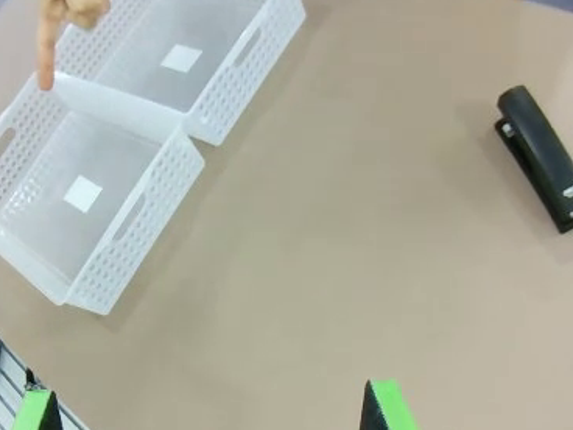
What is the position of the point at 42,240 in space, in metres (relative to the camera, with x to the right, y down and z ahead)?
(-0.291, 0.030, 0.633)

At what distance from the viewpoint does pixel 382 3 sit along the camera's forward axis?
604 millimetres

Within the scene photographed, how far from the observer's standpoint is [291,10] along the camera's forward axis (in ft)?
1.986

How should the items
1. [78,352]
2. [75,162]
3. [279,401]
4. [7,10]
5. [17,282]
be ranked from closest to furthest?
[279,401]
[78,352]
[17,282]
[75,162]
[7,10]

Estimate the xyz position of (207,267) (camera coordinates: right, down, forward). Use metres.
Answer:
(-0.075, 0.050, 0.534)

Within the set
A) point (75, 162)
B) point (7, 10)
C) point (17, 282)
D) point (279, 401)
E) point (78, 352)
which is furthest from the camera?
point (7, 10)

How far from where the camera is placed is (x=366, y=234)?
1.618 ft

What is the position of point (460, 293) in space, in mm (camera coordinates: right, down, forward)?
(141, 62, 441)

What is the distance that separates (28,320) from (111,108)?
26.3 centimetres

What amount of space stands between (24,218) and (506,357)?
57.5cm

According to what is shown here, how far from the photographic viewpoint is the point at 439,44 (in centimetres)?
55.3

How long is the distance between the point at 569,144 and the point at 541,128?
0.060 m

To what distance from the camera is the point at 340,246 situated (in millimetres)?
496

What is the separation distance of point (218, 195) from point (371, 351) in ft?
0.739

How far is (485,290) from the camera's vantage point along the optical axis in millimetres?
435

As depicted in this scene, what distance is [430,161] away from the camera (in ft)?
1.644

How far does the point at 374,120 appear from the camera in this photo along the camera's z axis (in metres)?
0.541

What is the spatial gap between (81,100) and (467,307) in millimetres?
507

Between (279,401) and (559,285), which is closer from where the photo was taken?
(559,285)

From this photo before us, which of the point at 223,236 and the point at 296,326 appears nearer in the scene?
the point at 296,326

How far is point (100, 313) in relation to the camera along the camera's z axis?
0.554 meters

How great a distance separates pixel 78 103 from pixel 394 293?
1.533ft

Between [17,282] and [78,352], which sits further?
[17,282]
